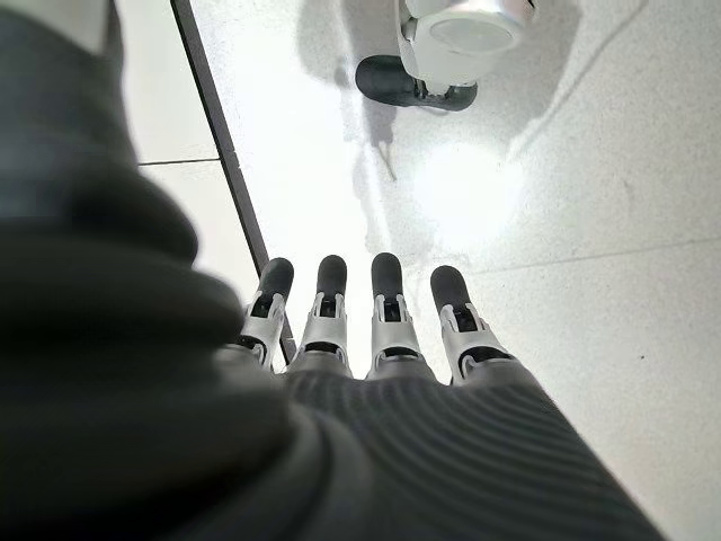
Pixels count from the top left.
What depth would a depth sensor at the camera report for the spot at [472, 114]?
approx. 489 mm
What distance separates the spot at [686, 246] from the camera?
approx. 470 mm
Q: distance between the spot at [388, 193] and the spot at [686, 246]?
approx. 439 mm
